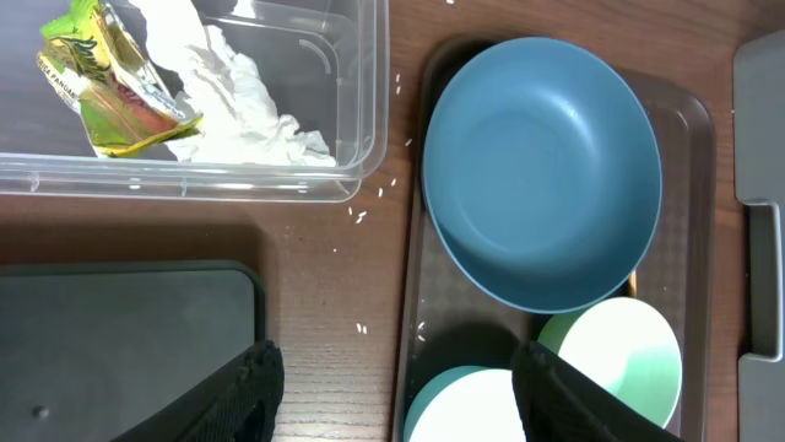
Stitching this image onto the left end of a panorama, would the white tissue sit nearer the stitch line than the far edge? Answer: No.
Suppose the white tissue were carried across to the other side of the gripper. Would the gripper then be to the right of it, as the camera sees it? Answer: No.
